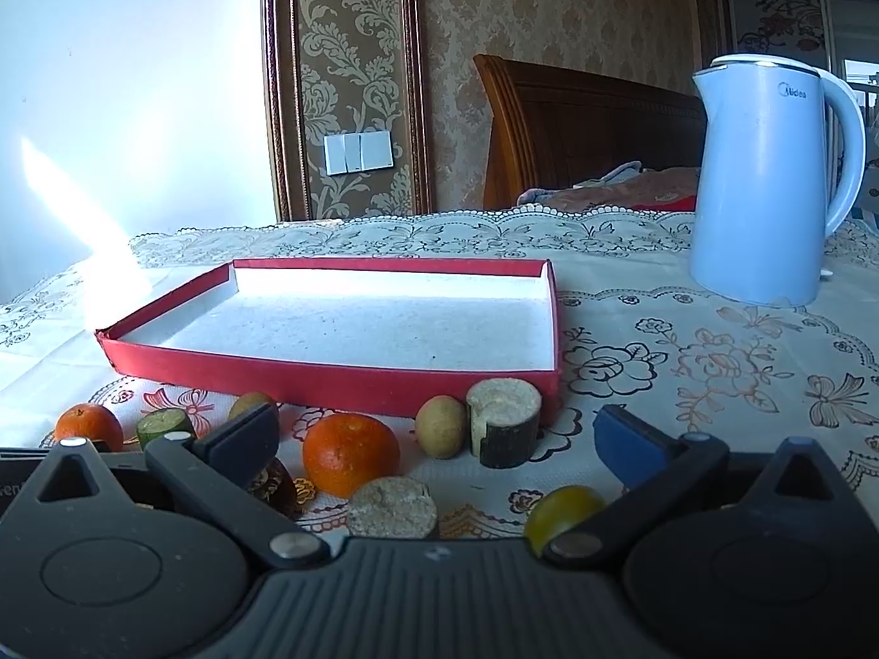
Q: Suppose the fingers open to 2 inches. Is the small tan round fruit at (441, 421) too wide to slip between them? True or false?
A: False.
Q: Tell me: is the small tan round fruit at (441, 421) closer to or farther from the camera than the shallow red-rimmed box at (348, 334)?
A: Closer.
